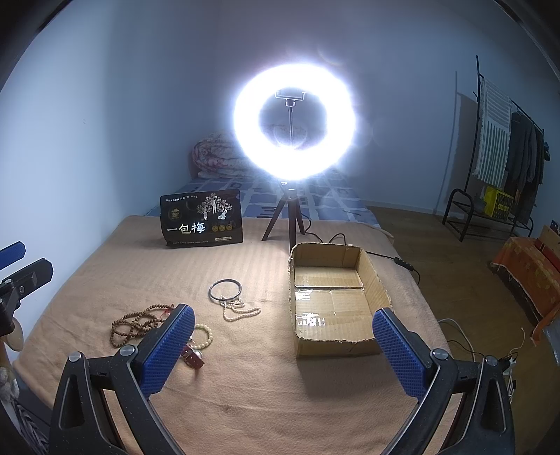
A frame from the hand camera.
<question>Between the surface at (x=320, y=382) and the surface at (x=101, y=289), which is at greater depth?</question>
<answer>surface at (x=101, y=289)</answer>
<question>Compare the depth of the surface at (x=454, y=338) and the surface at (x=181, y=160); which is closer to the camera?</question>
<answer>surface at (x=454, y=338)</answer>
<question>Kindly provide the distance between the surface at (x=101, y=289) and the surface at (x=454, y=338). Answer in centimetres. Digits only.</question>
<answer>125.8</answer>
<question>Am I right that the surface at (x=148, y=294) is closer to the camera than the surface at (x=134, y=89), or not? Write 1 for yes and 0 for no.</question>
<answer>1</answer>
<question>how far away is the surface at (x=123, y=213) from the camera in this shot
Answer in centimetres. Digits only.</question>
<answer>68.8</answer>
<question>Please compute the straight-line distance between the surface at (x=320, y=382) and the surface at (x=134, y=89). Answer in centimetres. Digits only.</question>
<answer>111.5</answer>
